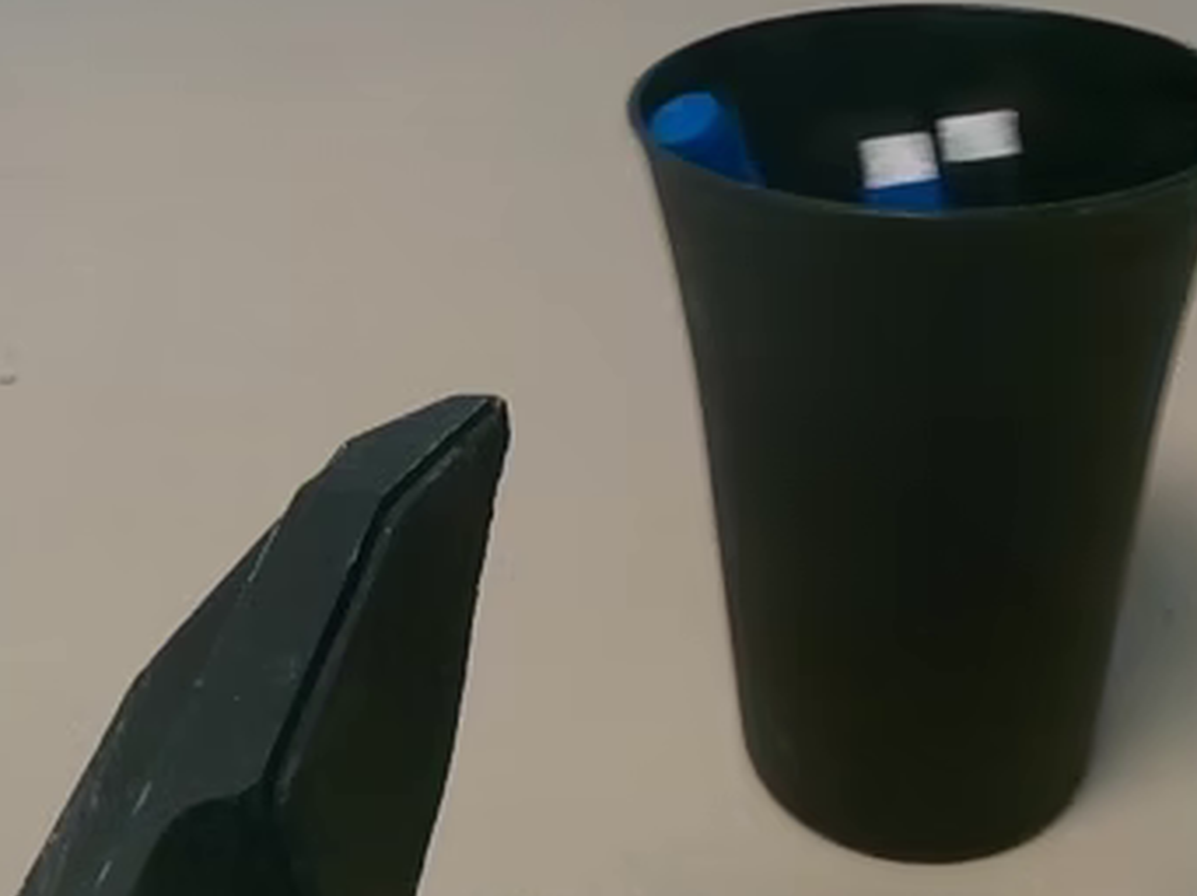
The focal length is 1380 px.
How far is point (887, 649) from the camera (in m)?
0.189
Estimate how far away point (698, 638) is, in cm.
25.1
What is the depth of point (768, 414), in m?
0.175
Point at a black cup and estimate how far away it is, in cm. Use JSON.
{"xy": [943, 418], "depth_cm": 16.8}
